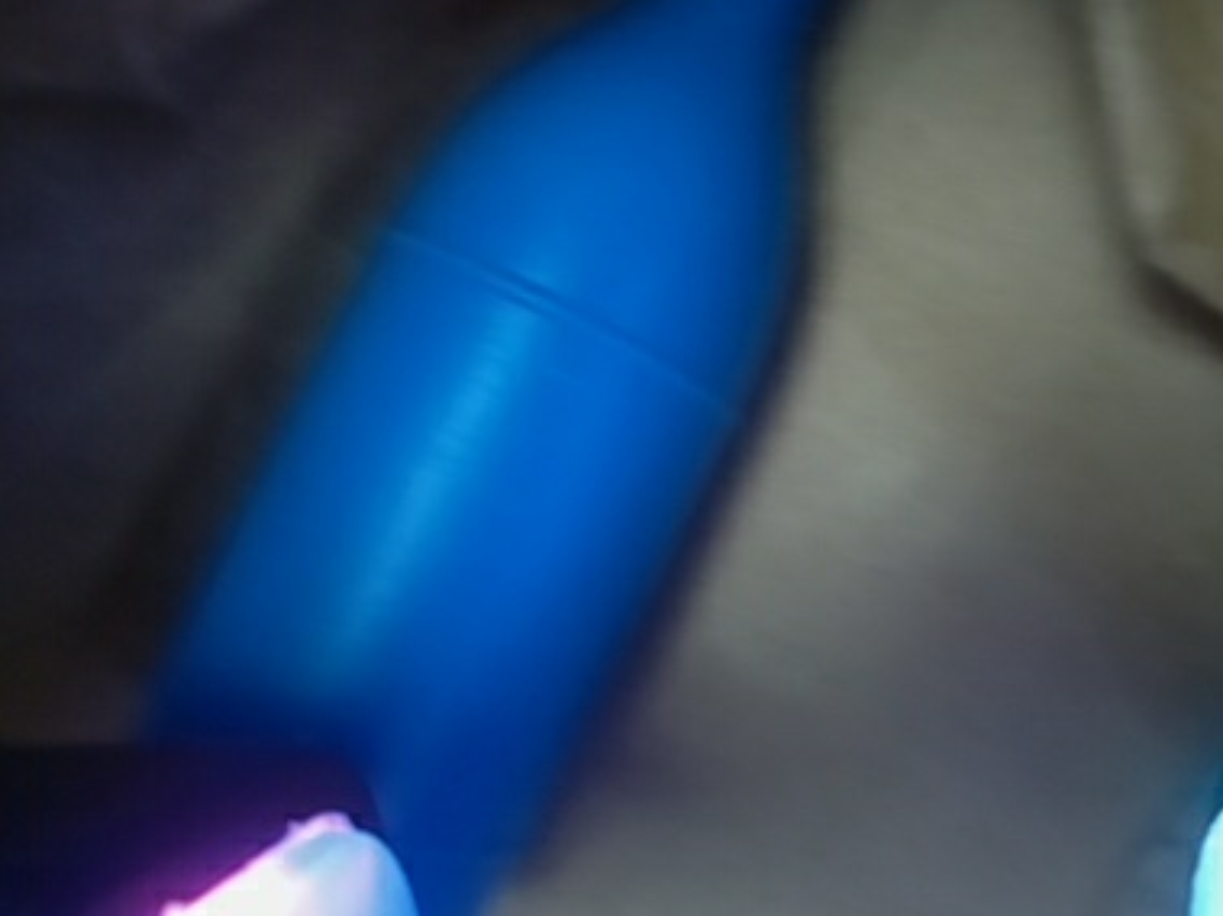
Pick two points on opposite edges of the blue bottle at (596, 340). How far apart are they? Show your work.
Real span: about 3.3 cm
Edge pixels: (387, 229), (743, 418)
Apparent span = sqrt((743 - 387)^2 + (418 - 229)^2) = 403 px
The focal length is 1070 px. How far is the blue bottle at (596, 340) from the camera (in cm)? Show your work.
Depth = focal length * real span / apparent span = 1070 * 3.3 / 403 = 8.8 cm
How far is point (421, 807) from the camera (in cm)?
8.2
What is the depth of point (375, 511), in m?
0.082
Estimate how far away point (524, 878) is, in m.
0.103
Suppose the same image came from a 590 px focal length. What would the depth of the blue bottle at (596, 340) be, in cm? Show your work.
Depth = focal length * real span / apparent span = 590 * 3.3 / 403 = 4.8 cm
